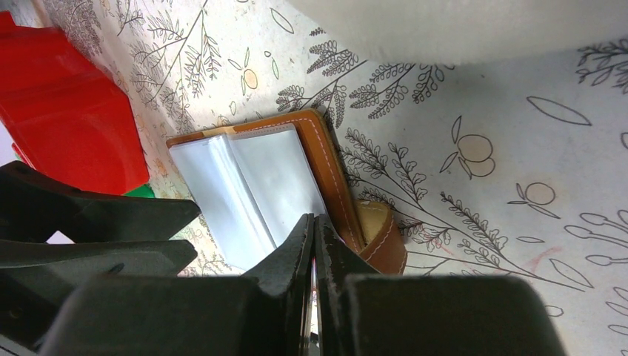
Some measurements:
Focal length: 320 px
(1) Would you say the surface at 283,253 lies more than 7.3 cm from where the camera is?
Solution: Yep.
